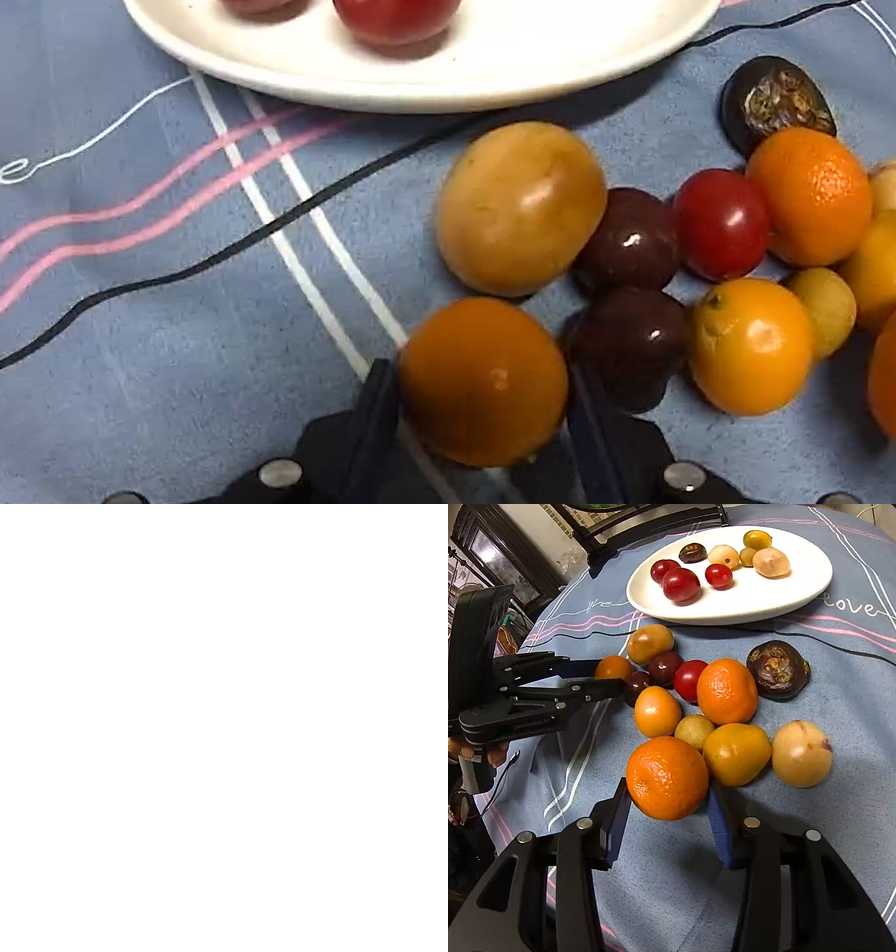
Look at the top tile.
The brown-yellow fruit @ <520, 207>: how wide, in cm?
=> 3.7 cm
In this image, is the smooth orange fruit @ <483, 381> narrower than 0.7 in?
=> no
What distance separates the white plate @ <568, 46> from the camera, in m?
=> 0.183 m
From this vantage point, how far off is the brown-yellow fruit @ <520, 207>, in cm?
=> 12.0 cm
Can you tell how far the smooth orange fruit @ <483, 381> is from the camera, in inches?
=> 4.1 in
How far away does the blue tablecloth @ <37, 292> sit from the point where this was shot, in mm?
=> 125 mm
